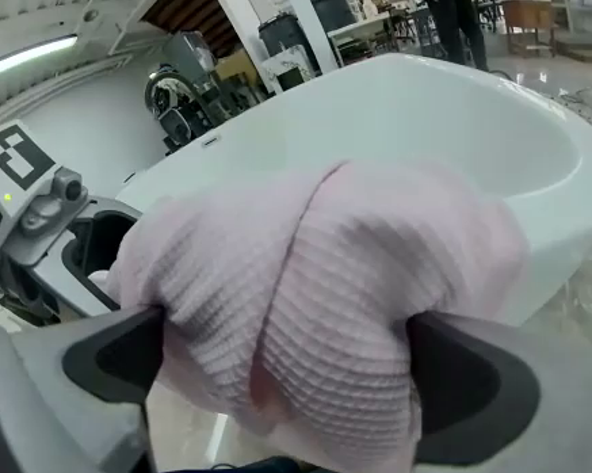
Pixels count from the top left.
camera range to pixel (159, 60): 317 cm.
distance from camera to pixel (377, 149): 60 cm.
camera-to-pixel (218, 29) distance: 259 cm.
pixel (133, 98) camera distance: 285 cm.
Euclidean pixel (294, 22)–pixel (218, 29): 206 cm.
